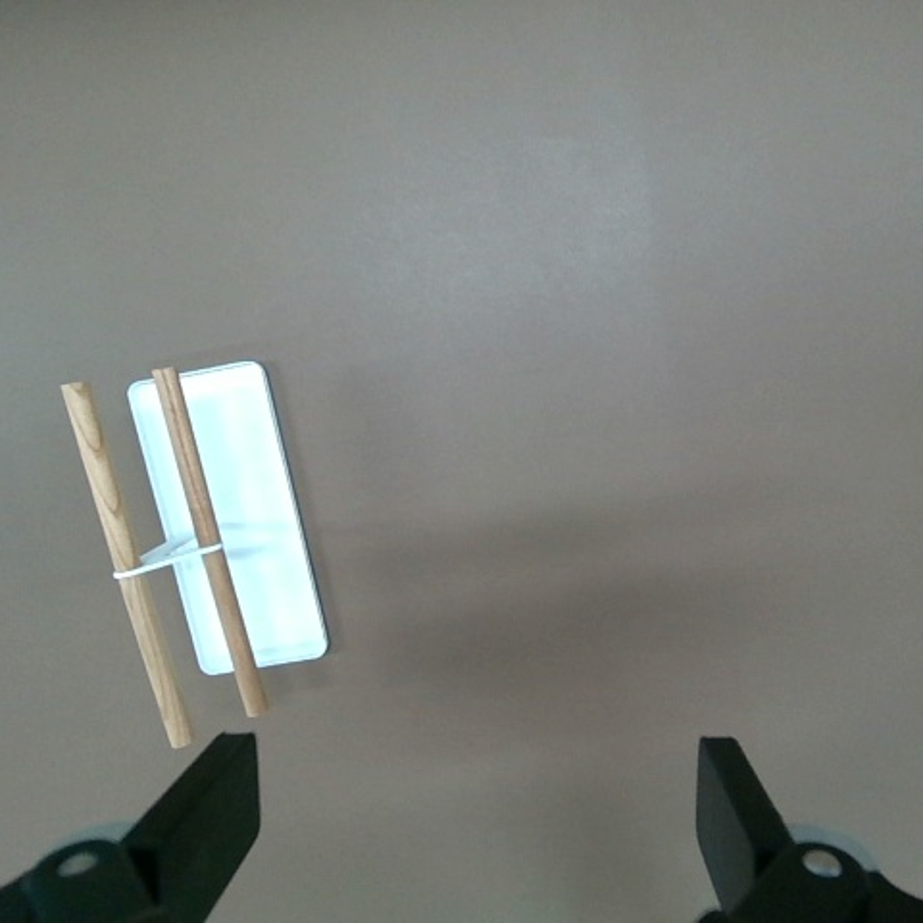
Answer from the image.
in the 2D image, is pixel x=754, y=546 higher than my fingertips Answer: yes
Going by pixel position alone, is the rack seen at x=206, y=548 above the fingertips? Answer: yes
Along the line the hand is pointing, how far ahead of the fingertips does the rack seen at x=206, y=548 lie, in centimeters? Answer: 32.1
